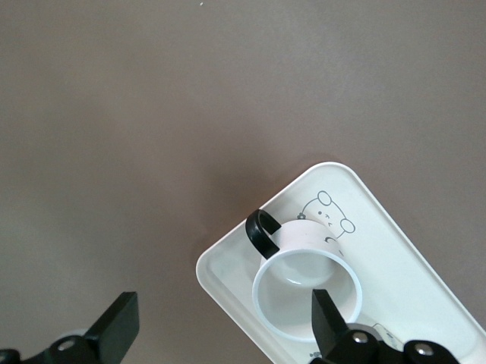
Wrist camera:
What three-part shift, in the hand's frame, reaches the tray at 408,303? Move the gripper 198 millimeters to the right, 89 millimeters down and 165 millimeters forward.
The gripper needs to line up with the cup at 302,261; what side-to-side move does that take? About 76 millimeters to the right, I think.
From the camera, how far is the cup at 302,261? It's 337 millimeters away.
